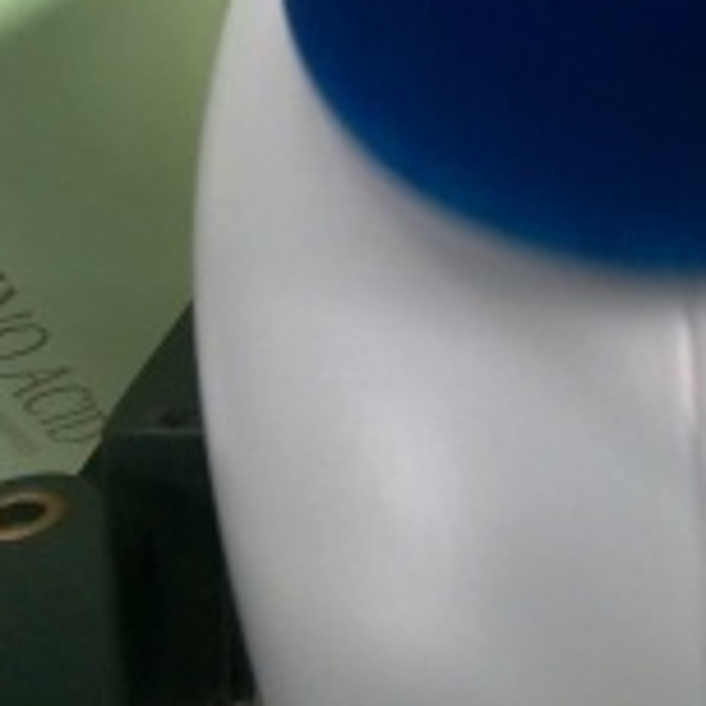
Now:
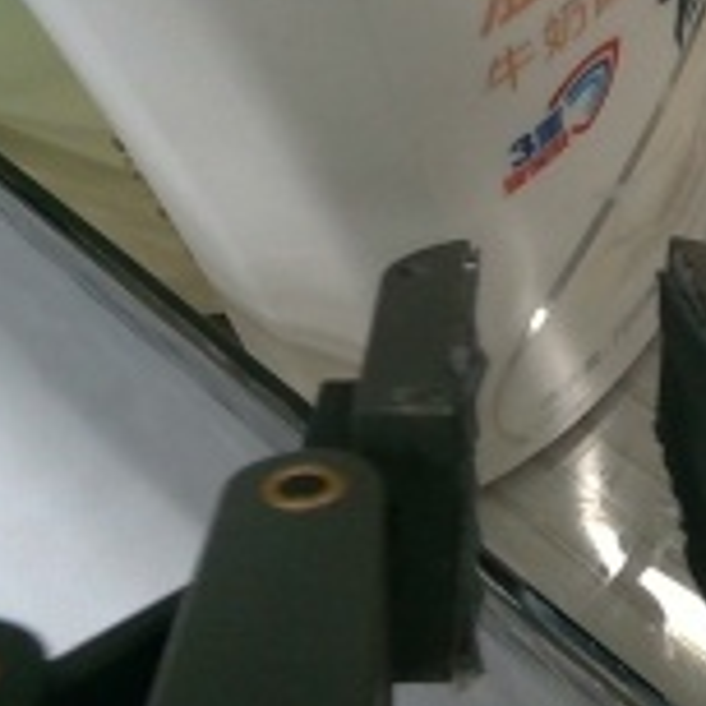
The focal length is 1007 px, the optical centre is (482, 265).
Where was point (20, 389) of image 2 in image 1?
hidden
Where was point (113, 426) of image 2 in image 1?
out of view
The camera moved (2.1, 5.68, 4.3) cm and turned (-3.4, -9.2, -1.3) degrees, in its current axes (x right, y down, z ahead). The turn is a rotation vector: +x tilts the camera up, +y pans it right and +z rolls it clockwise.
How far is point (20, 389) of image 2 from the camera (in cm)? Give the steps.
Match in image 1: hidden, so can't triangulate
Estimated depth: about 20.2 cm
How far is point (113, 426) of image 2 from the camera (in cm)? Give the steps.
Match in image 1: out of view, so can't triangulate
Estimated depth: about 19.6 cm
